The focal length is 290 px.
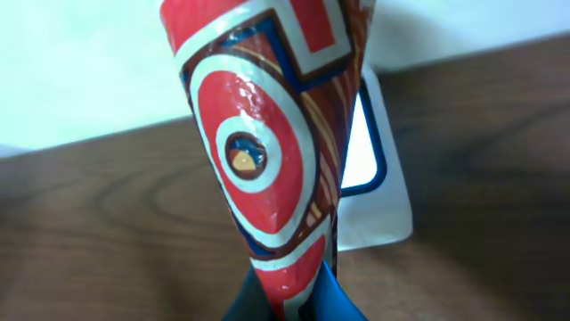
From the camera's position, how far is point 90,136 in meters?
0.393

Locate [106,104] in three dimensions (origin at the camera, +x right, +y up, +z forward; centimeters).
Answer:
(-20.0, 6.2, 32.6)

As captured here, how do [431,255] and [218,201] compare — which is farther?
[218,201]

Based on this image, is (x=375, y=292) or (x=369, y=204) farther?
(x=375, y=292)

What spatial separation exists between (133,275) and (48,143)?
0.263 metres

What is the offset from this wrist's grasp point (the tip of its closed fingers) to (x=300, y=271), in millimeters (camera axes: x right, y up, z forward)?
(4, 10, -30)

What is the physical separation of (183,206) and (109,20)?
0.177 metres

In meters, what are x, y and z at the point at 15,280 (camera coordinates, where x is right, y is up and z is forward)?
(-0.318, -0.144, 0.342)

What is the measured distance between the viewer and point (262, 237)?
62 mm

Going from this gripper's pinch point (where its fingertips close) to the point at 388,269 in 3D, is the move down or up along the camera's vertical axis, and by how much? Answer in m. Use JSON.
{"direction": "down", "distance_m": 0.044}

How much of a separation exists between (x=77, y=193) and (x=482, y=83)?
0.458m

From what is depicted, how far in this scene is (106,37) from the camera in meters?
0.242

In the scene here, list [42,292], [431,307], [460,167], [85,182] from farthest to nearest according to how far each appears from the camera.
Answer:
[85,182]
[42,292]
[460,167]
[431,307]

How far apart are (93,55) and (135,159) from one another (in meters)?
0.132

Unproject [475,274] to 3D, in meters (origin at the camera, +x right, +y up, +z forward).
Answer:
(0.126, -0.075, 0.187)

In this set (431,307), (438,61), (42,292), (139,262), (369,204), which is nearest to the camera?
(369,204)

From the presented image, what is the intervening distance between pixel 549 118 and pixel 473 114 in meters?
0.047

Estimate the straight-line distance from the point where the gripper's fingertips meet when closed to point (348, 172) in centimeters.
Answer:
9.3

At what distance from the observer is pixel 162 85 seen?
0.295m

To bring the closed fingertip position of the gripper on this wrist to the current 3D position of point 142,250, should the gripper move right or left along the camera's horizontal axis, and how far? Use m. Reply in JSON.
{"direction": "left", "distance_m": 0.143}

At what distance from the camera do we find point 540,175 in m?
0.196

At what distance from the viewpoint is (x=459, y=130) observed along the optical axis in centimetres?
22.8

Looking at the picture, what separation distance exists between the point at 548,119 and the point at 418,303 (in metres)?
0.163

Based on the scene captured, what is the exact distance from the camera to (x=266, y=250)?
0.206 feet

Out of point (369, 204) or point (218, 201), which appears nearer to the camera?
point (369, 204)

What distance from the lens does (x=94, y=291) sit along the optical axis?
0.963 feet

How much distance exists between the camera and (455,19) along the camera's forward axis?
0.730ft
